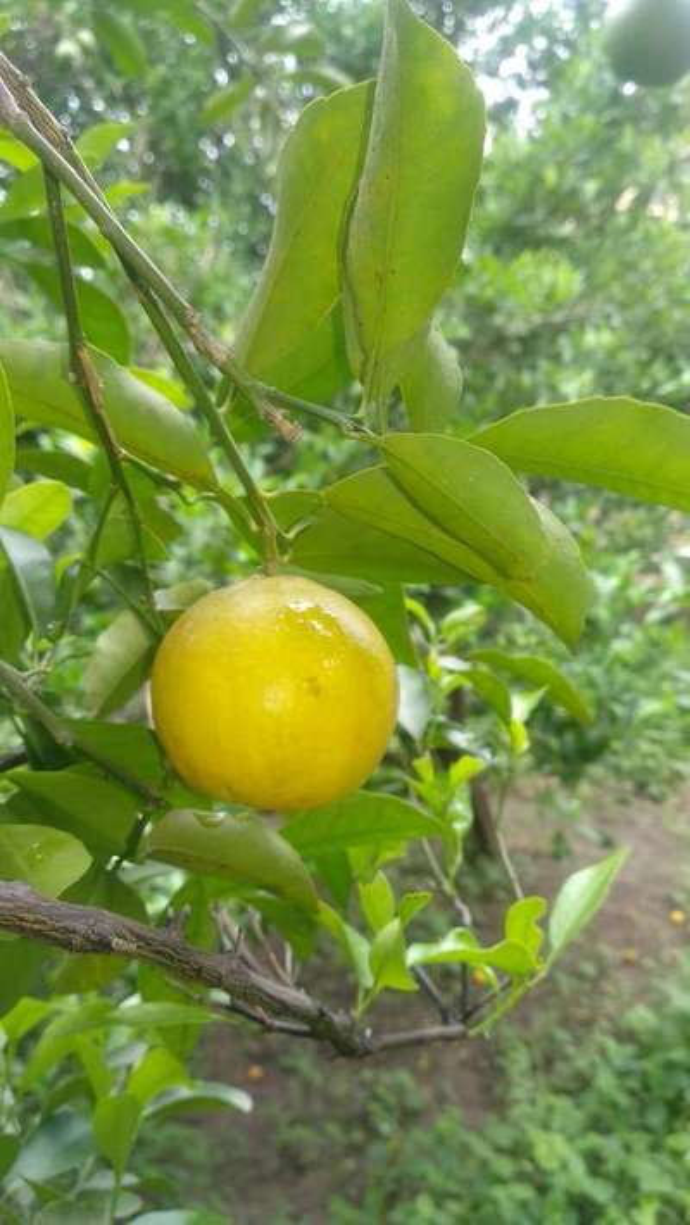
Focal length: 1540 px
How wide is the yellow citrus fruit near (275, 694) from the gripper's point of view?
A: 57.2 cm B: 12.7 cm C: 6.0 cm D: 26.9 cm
C

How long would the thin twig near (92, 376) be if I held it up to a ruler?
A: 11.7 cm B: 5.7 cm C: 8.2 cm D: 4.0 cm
A

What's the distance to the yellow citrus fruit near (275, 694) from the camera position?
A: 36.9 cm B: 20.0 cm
A

